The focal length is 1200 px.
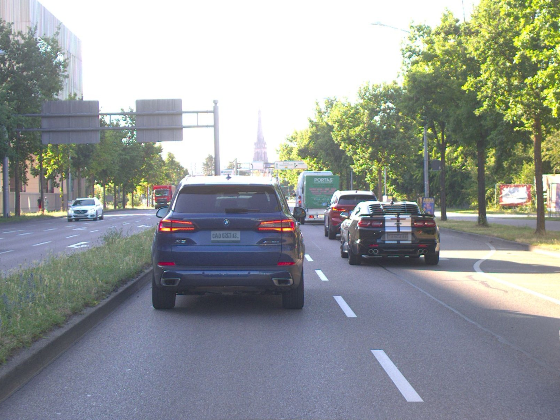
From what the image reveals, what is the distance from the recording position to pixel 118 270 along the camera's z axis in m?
19.0

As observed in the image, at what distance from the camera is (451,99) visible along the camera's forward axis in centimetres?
4724

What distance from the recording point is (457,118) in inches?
1860

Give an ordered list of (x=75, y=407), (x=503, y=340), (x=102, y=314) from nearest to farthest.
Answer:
1. (x=75, y=407)
2. (x=503, y=340)
3. (x=102, y=314)

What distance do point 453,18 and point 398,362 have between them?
125 feet

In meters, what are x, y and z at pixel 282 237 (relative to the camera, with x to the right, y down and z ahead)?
(0.03, 0.32, 14.37)

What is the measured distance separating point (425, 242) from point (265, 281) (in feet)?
33.0

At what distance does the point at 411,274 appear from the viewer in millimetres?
22579

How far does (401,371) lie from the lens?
1042 cm

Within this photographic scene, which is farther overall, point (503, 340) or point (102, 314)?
point (102, 314)

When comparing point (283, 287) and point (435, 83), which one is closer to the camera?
point (283, 287)

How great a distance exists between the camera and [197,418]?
828 cm

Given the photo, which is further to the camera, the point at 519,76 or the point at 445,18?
the point at 445,18

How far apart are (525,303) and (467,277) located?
4.81 metres

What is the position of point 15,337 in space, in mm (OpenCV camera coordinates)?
(-2416, 1160, 10955)

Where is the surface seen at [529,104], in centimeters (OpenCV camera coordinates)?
(744, -313, 3585)

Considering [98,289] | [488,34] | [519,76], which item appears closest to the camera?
[98,289]

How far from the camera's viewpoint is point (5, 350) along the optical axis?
999 centimetres

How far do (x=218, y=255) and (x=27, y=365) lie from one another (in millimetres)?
4926

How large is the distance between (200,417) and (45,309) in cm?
496

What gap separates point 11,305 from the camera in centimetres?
1286

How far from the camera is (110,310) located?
1433 centimetres

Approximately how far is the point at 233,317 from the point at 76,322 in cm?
290
